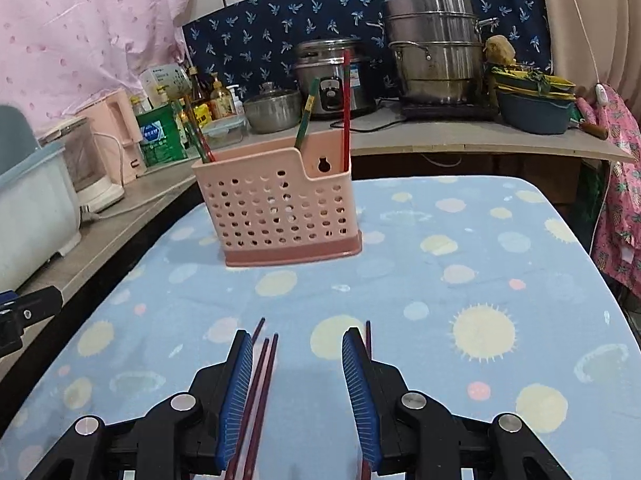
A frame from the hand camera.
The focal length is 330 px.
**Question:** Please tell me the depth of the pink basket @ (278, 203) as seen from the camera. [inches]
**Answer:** 14.7 in

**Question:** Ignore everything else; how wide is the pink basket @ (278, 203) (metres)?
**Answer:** 0.179 m

